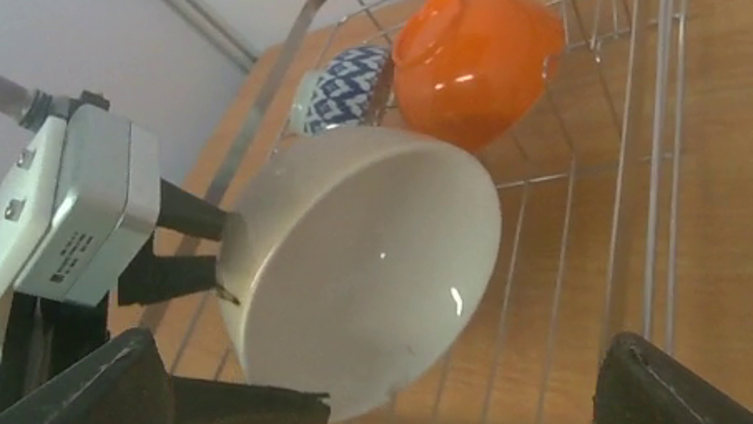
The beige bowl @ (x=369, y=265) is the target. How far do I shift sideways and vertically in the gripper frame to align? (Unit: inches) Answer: 0.2 in left, 3.4 in down
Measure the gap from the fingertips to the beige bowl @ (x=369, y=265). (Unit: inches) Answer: 6.5 in
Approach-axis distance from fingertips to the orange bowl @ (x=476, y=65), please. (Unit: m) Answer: 0.265 m
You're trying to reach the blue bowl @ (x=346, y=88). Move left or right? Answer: Left
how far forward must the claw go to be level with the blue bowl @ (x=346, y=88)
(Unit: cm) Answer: 32.5 cm
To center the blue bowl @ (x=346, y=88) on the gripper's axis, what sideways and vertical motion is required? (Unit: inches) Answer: 1.0 in left, 3.4 in down
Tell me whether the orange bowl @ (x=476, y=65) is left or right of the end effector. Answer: Right
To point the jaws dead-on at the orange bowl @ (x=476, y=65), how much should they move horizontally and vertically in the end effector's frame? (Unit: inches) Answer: 1.9 in right, 1.9 in down
